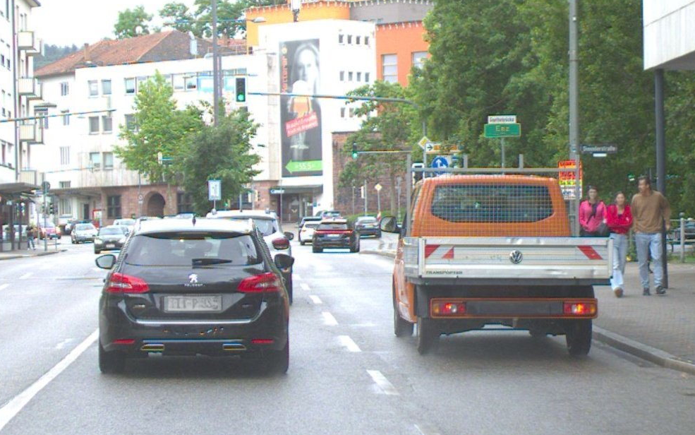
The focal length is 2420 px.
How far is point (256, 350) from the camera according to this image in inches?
840

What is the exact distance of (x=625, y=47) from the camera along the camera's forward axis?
184 feet

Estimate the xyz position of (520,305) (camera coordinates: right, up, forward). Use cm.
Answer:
(184, -93, 2584)

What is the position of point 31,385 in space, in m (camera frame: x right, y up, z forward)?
(-2.85, -1.50, 21.74)

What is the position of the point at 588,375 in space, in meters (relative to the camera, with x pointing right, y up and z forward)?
(2.33, -1.52, 23.42)

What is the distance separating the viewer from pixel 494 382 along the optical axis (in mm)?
22226

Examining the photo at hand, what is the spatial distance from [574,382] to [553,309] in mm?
2007

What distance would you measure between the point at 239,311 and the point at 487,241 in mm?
5704

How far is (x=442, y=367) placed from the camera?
79.8ft

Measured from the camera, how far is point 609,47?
56042 mm

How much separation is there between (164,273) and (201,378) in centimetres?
167

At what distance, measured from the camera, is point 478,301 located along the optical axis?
2483 cm

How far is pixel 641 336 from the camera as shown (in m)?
28.2

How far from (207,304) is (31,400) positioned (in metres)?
2.19

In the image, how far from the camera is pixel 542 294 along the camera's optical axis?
2647 centimetres

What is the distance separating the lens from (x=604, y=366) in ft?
81.0
